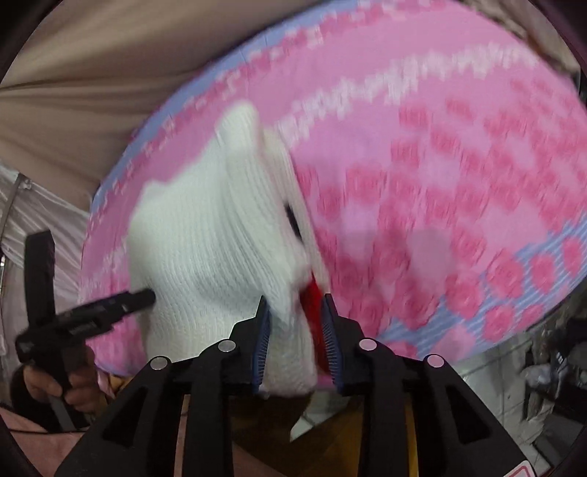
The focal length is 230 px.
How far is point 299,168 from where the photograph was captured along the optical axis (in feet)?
0.77

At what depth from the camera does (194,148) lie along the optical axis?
353 millimetres

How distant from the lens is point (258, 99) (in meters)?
0.31

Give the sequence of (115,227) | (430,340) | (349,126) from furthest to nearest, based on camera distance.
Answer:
(115,227) > (349,126) > (430,340)

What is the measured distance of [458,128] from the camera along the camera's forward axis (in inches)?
6.53

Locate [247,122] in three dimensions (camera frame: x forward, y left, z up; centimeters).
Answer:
(17.1, 4.0, 10.6)

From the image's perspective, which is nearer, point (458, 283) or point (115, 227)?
point (458, 283)

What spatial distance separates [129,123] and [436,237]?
3.217 ft

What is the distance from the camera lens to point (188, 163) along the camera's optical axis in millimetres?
344

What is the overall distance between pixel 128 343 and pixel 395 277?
1.483 feet

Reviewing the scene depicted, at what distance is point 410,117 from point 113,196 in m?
0.78

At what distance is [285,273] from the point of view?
5.25 inches

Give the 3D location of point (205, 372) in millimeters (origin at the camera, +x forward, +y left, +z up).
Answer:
(63, 29, -42)

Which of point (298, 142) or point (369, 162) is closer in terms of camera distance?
point (369, 162)

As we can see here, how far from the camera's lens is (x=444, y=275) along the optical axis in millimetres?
145

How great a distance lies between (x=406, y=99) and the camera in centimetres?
19.9

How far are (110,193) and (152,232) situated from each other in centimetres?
61.4
